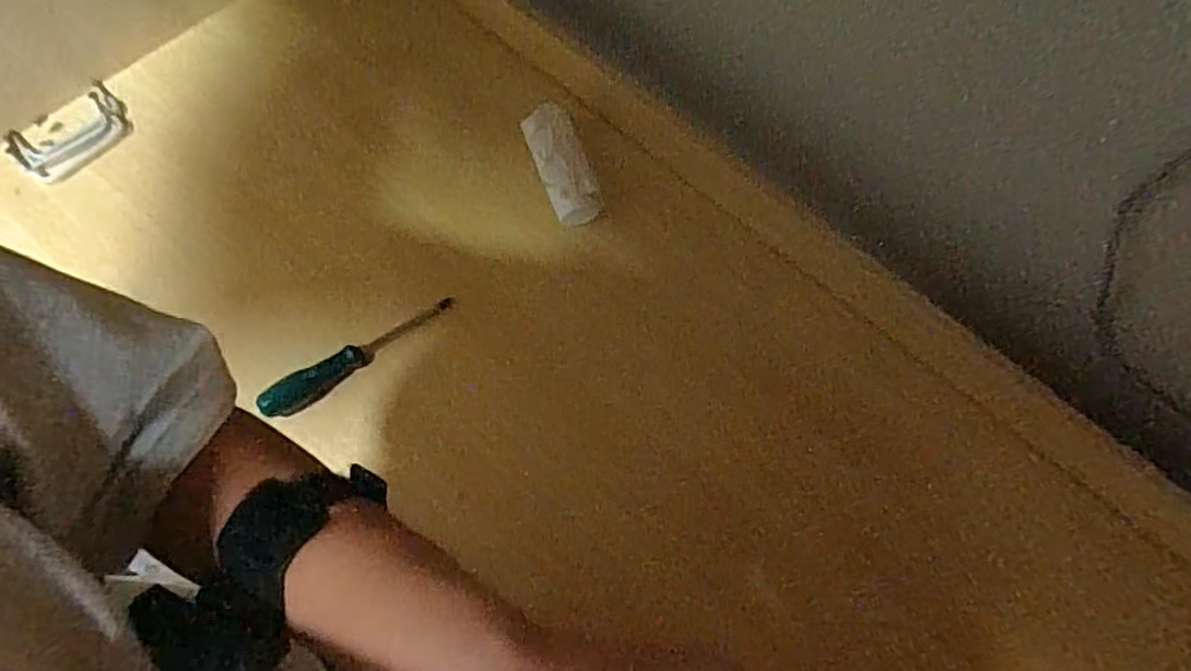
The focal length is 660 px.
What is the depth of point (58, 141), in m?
0.723
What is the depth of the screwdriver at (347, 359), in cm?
64.0
